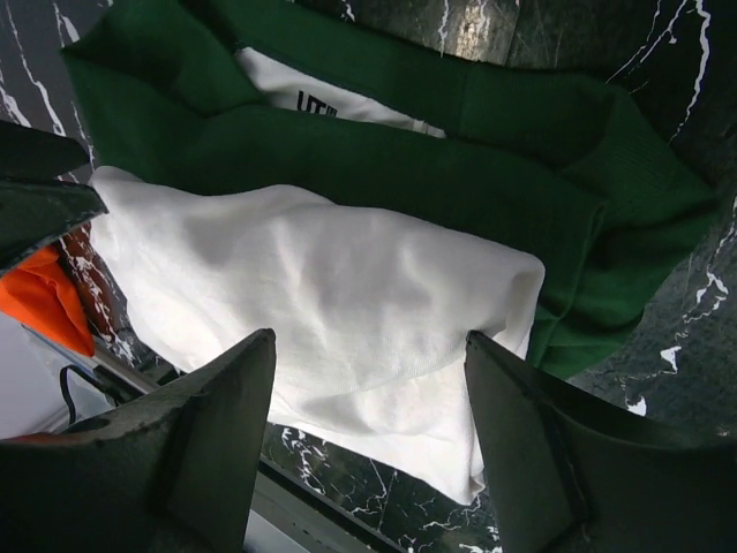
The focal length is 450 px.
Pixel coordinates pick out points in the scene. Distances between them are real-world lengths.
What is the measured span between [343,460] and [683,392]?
10.26 inches

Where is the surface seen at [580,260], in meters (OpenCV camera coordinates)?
(0.068, -0.005, 0.144)

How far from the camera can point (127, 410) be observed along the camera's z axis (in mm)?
84

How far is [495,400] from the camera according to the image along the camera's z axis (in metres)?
0.111

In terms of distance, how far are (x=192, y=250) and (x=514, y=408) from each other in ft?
0.417

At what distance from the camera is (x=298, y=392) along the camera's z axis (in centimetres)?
17.8

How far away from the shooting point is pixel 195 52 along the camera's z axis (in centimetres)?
19.7

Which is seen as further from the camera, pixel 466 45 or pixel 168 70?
pixel 168 70

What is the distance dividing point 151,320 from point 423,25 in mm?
169

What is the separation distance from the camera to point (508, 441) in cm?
10.1

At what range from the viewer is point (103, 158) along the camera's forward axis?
0.244 meters

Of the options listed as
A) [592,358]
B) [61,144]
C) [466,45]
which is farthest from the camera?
[61,144]

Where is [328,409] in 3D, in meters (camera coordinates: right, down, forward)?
(-0.016, 0.054, 0.182)

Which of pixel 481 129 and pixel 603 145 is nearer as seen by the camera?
pixel 603 145

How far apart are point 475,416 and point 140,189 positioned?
0.506 ft

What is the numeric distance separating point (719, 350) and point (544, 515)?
0.124 metres

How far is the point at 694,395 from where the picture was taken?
0.567 feet

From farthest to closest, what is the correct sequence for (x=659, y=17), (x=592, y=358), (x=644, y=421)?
1. (x=592, y=358)
2. (x=659, y=17)
3. (x=644, y=421)

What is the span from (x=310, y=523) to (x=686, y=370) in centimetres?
43.2

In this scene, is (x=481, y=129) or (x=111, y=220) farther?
(x=111, y=220)

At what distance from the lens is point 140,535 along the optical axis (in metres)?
0.067

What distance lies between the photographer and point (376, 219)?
15.4 centimetres

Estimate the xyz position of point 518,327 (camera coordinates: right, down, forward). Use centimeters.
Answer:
(4.4, 1.5, 13.3)
